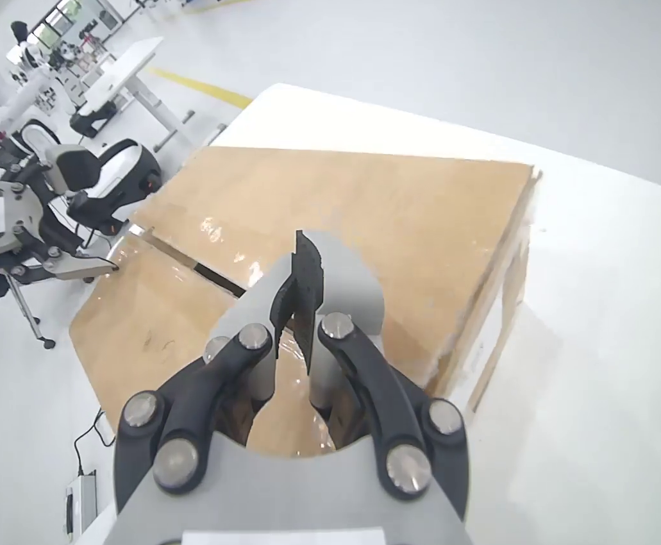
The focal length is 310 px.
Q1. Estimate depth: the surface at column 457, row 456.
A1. 6.6 cm

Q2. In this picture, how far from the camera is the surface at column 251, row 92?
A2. 200.0 cm

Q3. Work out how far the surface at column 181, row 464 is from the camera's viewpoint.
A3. 5.5 cm

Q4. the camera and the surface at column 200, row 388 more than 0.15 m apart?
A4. no

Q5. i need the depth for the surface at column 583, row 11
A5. 113.6 cm

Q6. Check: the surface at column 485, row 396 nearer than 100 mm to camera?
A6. no

